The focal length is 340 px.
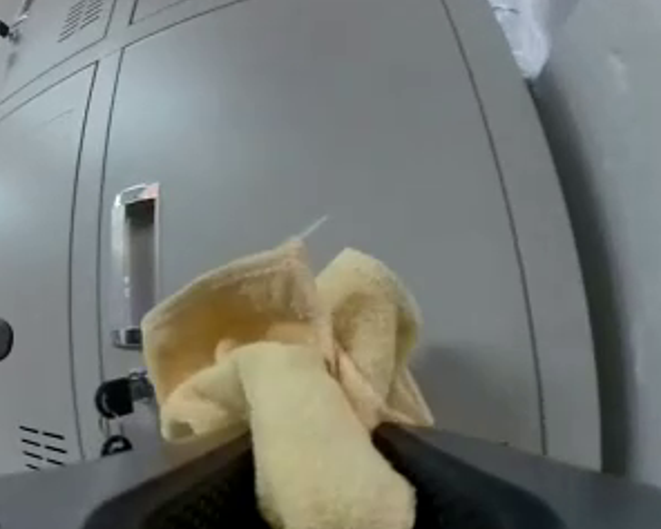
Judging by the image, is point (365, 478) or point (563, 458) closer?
point (365, 478)

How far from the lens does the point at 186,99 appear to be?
8.33 inches

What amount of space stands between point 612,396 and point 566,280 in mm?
79

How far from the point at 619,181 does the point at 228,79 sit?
0.246m

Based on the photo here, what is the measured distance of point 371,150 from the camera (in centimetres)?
17.9

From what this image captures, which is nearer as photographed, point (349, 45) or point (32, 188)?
point (349, 45)

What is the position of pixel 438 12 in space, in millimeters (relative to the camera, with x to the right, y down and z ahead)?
(71, -165, 183)

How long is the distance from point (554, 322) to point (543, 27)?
9.87 inches

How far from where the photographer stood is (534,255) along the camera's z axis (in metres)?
0.155

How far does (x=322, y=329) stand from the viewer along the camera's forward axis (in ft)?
0.341

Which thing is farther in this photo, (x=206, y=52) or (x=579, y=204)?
(x=206, y=52)

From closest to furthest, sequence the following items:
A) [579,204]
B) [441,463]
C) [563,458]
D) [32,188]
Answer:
1. [441,463]
2. [563,458]
3. [579,204]
4. [32,188]

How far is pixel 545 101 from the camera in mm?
194

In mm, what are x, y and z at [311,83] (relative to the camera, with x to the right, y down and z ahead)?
(-12, -112, 193)

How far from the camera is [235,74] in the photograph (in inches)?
8.10

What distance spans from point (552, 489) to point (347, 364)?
0.210 ft

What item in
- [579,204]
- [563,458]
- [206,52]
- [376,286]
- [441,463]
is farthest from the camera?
[206,52]

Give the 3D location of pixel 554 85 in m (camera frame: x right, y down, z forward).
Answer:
(0.146, -0.115, 0.178)

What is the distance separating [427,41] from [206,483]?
238mm

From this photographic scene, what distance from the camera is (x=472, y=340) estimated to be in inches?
6.16

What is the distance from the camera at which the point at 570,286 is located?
0.489ft

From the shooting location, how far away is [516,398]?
148mm

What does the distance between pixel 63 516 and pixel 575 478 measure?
0.301 feet
